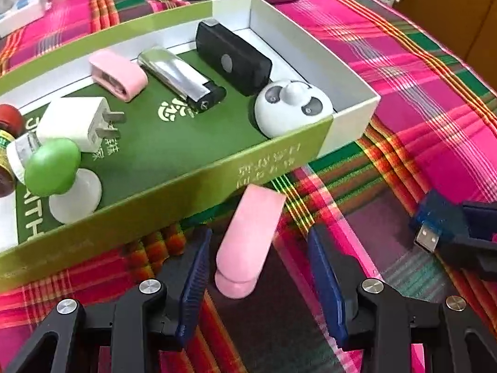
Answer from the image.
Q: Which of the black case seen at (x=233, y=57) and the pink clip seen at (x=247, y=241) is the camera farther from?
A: The black case.
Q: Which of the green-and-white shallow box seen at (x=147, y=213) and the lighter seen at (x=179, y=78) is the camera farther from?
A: The lighter.
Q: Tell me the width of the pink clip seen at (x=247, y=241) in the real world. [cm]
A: ~1.9 cm.
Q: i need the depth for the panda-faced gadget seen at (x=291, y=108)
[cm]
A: ~15.4 cm.
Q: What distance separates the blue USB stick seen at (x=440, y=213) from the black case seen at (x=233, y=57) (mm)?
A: ~151 mm.
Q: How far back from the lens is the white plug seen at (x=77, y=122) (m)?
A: ~0.137 m.
